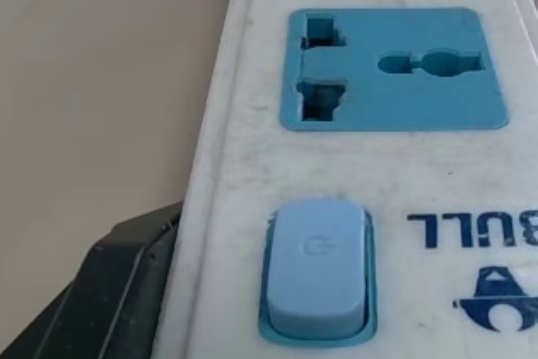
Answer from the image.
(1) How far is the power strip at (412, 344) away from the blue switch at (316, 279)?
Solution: 1.2 centimeters
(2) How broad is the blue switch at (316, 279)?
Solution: 1.2 centimeters
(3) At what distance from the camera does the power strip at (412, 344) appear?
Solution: 7.0 centimeters
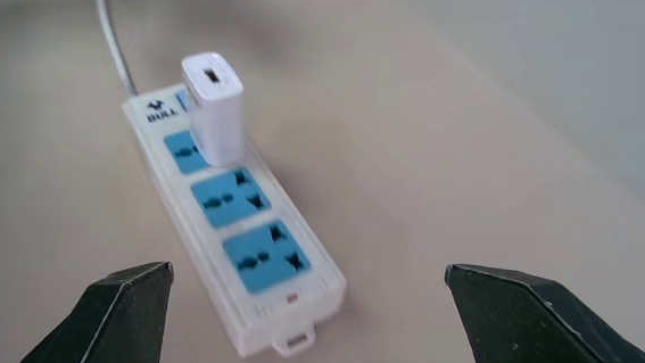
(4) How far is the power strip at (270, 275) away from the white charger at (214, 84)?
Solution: 9.7 centimeters
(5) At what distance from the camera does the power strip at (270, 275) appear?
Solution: 21.2 centimeters
